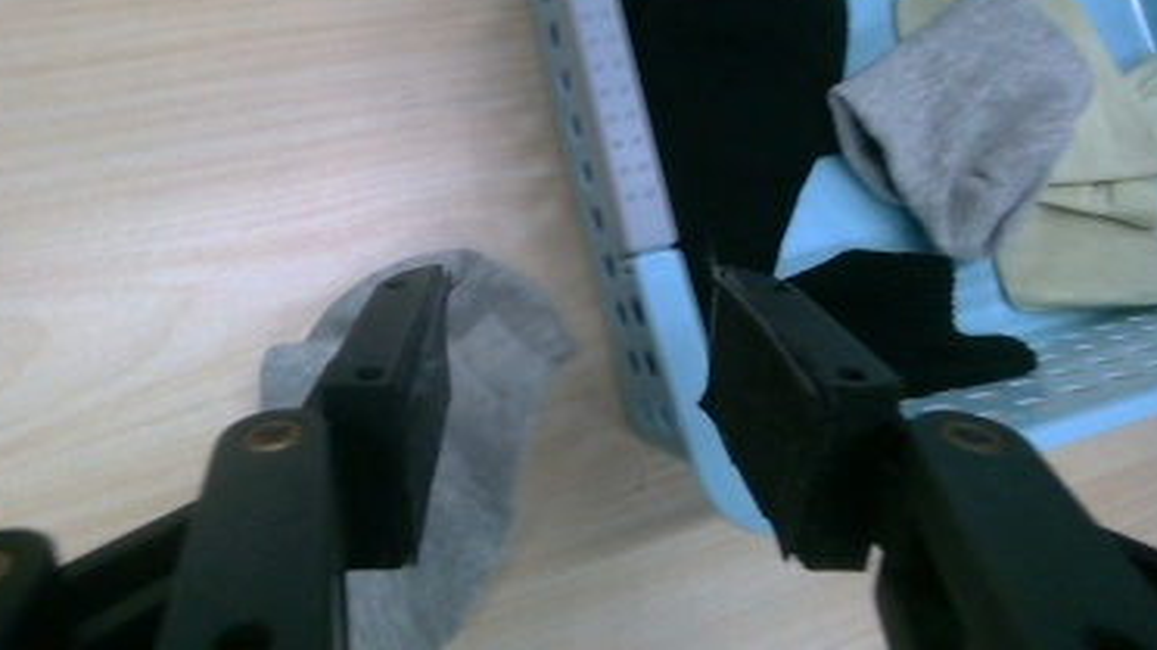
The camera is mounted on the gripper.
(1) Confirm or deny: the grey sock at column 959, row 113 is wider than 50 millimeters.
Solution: yes
